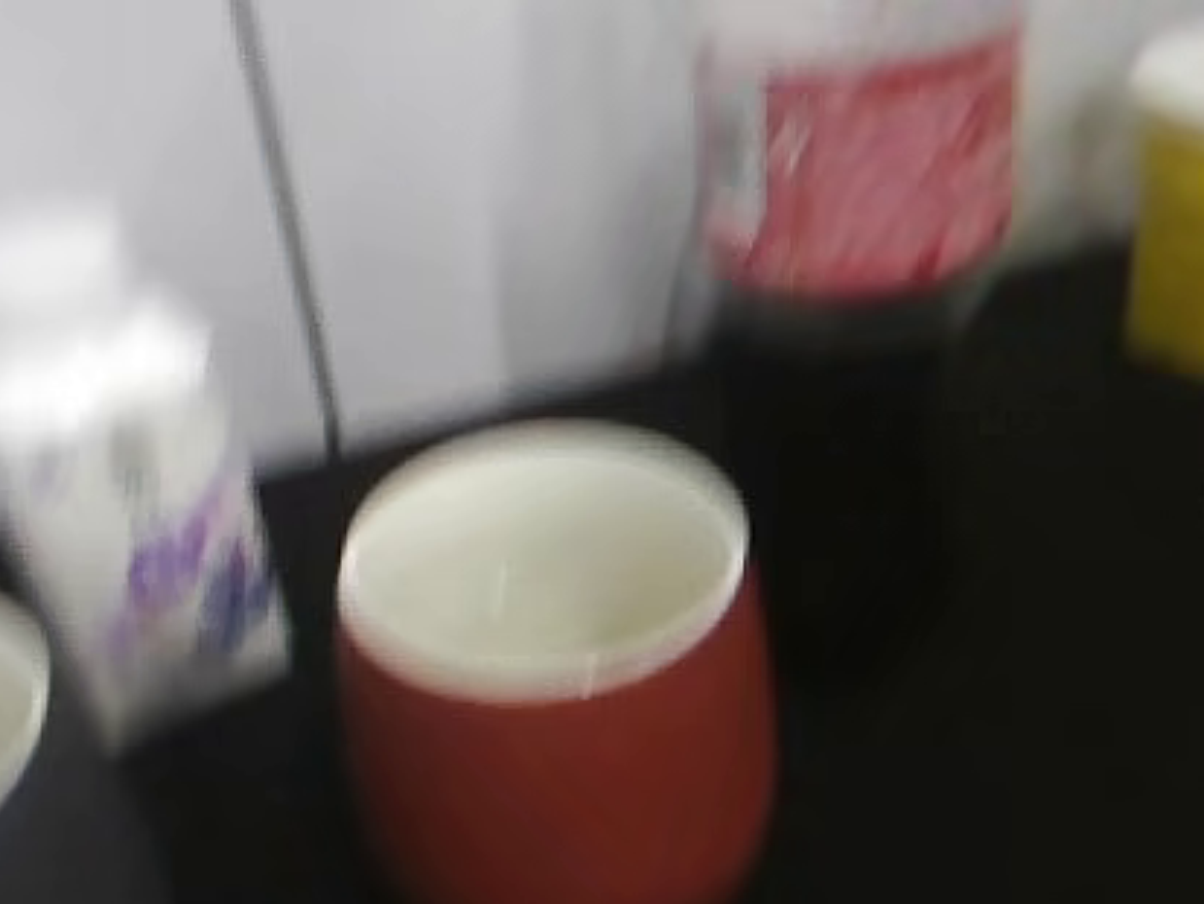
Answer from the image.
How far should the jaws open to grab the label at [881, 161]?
2.1 inches.

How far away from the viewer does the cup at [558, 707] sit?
9.4 inches.

